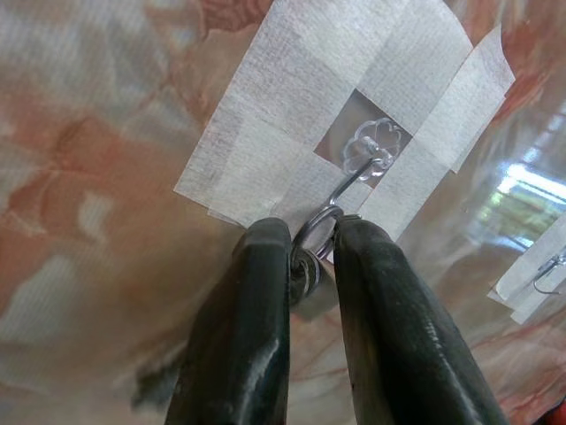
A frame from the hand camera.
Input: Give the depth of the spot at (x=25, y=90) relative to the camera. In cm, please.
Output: approximately 7.7cm
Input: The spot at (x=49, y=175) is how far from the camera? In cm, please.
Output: approximately 8.8cm
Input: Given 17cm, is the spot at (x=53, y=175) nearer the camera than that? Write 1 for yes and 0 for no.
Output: 1
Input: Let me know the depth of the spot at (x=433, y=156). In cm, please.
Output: approximately 14.4cm
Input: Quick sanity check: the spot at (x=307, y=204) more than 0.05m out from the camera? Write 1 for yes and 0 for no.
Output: 1
